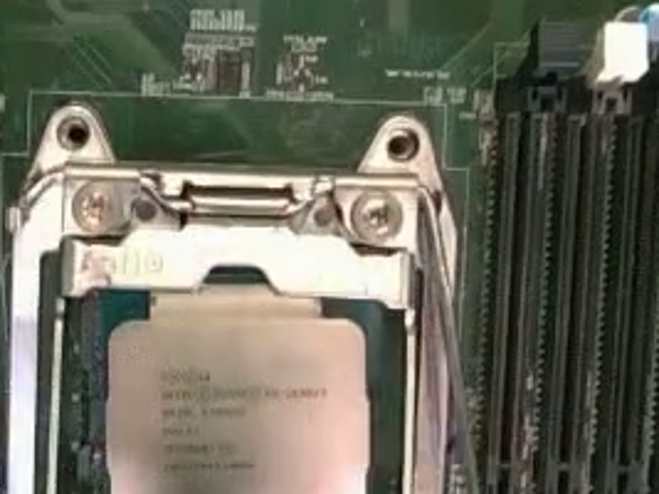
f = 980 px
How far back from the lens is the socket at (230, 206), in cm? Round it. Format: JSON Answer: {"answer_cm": 17}
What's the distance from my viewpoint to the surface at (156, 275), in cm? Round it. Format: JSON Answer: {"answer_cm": 16}
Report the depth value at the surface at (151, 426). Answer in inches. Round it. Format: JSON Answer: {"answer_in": 6}
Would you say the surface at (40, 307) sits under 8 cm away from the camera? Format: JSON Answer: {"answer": false}
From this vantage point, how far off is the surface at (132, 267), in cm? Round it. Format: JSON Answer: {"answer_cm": 16}
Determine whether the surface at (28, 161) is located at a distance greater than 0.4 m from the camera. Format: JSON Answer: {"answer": false}
